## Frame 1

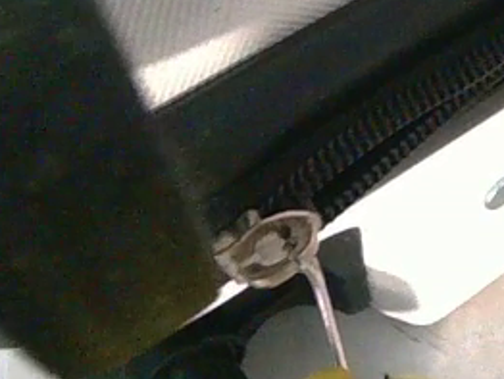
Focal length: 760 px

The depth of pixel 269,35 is 92 mm.
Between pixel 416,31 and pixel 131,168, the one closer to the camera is pixel 131,168.
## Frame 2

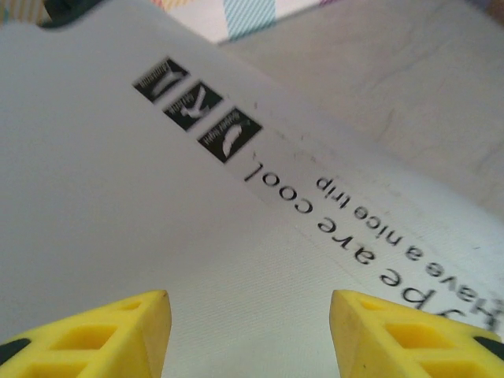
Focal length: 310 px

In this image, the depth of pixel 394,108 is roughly 422 mm.
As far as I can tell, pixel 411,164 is 383 mm from the camera.
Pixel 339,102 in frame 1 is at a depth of 99 mm.
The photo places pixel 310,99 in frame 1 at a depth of 97 mm.
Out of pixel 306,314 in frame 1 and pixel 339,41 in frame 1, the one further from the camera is pixel 306,314 in frame 1.
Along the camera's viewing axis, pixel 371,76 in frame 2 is 451 mm out.
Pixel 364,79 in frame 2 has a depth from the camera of 449 mm.
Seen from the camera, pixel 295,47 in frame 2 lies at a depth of 491 mm.
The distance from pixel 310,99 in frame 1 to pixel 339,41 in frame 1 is 8 mm.
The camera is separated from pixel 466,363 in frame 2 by 56 mm.
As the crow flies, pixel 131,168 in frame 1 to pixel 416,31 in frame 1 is 51 mm.
